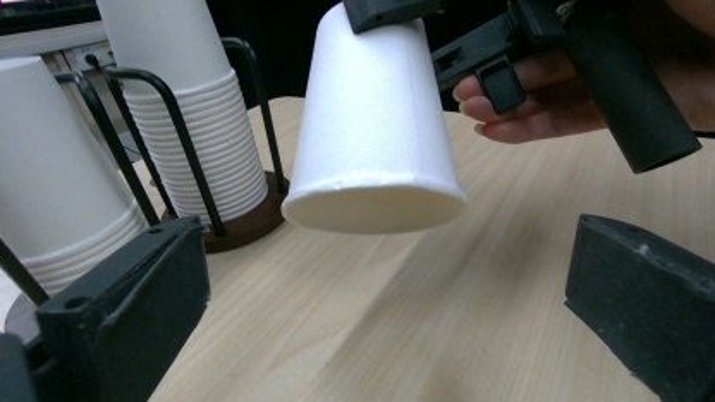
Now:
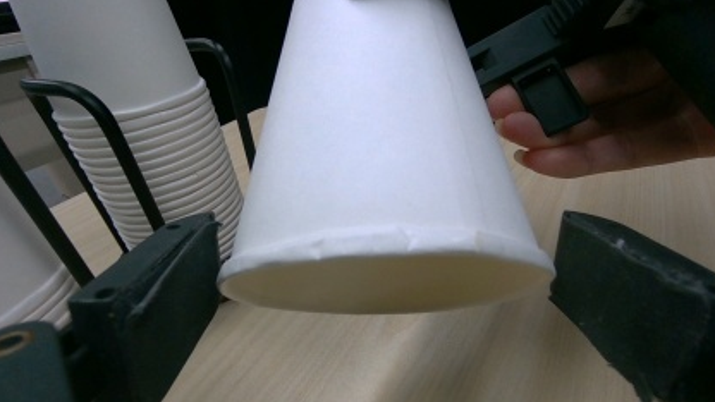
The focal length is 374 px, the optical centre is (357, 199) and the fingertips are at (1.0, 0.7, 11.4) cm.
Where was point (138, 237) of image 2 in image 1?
[183, 192]
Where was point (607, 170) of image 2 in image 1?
[541, 138]
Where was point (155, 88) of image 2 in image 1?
[200, 75]
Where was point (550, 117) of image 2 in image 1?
[501, 99]
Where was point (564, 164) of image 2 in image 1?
[510, 133]
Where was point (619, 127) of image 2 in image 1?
[553, 106]
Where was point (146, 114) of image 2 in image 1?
[194, 94]
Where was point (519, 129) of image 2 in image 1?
[477, 109]
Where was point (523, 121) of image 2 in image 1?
[480, 102]
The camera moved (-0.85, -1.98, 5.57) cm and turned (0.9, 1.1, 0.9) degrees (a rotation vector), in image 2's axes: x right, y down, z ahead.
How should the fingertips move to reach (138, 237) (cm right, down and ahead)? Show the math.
In image 1: (183, 192)
Lens distortion: small
Without the rotation = (183, 192) rotated by (-0.9, -1.1, -0.9) degrees = (174, 201)
Shift in x = 174 - 138 = 36 px
Pixels from centre = 174 - 357 = -183 px
Depth = (focal length * move right - pixels from centre * move ahead) / shift = (374 * (-0.85) - (-183) * 5.57) / 36 = (-317.9 - (-1019.31)) / 36 = 701.41 / 36 = 19.5 cm
Right of the camera = (x - centre x) * depth / focal length = (138 - 357) * 19.5 / 374 = -11.4 cm
Down from the camera = (y - centre y) * depth / focal length = (237 - 199) * 19.5 / 374 = 2.0 cm
From the fingertips = (right, down, depth) - fingertips = (-11.4, 2.0, 19.5) - (1.0, 0.7, 11.4) = (-12.4, 1.3, 8.1) cm
Would closing now pinch that exact spot? no
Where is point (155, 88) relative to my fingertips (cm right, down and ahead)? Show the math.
In image 1: (200, 75)
Lens distortion: small
Without the rotation = (200, 75) rotated by (-0.9, -1.1, -0.9) degrees = (190, 83)
Shift in x = 190 - 155 = 35 px
Pixels from centre = 190 - 357 = -167 px
Depth = (focal length * move right - pixels from centre * move ahead) / shift = (374 * (-0.85) - (-167) * 5.57) / 35 = (-317.9 - (-930.19)) / 35 = 612.29 / 35 = 17.5 cm
Right of the camera = (x - centre x) * depth / focal length = (155 - 357) * 17.5 / 374 = -9.5 cm
Down from the camera = (y - centre y) * depth / focal length = (88 - 199) * 17.5 / 374 = -5.2 cm
From the fingertips = (right, down, depth) - fingertips = (-9.5, -5.2, 17.5) - (1.0, 0.7, 11.4) = (-10.5, -5.9, 6.1) cm
Would closing now pinch that exact spot? no
